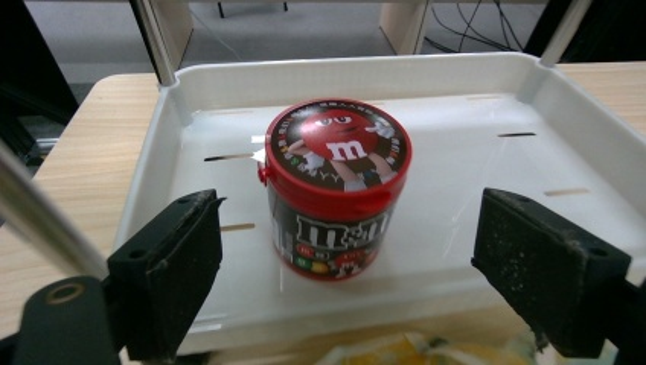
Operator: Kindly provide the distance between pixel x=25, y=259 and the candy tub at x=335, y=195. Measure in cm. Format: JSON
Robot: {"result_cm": 23.2}
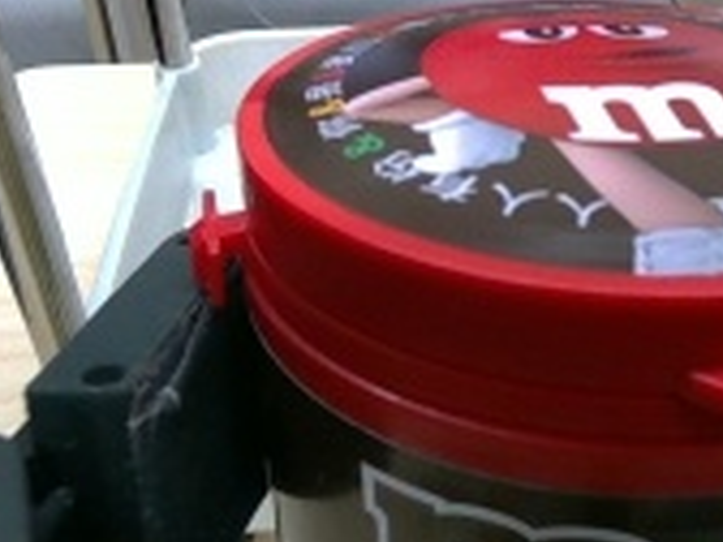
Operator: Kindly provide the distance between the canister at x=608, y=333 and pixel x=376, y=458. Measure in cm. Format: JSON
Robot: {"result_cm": 2.1}
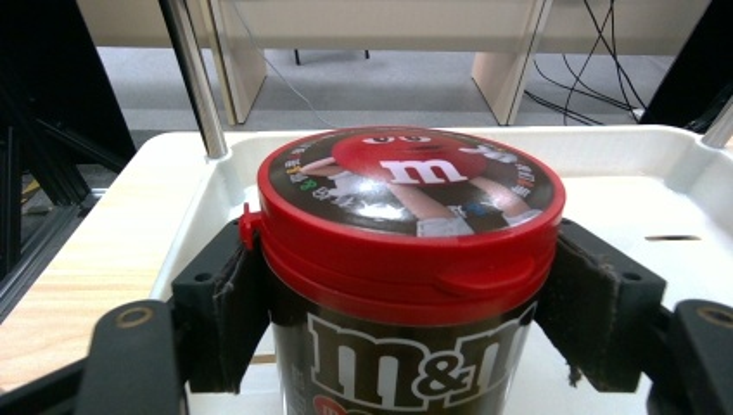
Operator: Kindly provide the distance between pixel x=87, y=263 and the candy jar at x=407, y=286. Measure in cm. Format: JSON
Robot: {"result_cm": 27.6}
